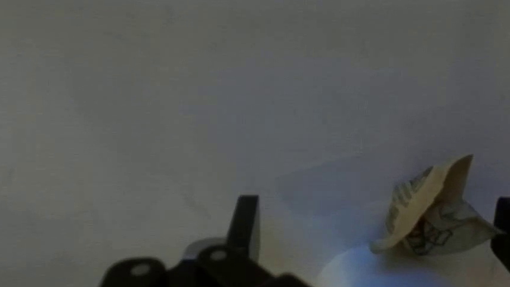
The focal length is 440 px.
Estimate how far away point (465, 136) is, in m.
0.159
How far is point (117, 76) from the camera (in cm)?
13.7
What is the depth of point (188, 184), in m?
0.162
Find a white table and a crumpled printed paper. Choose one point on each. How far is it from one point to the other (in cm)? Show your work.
White table: pixel (210, 82), depth ~ 14.1 cm
Crumpled printed paper: pixel (436, 219), depth ~ 15.1 cm
Gap across the image ~ 8.9 cm
Depth gap = 15.1 - 14.1 = 1.0 cm
Distance = sqrt(gap across the image**2 + depth gap**2) = sqrt(8.9**2 + 1.0**2) = 9.0 cm
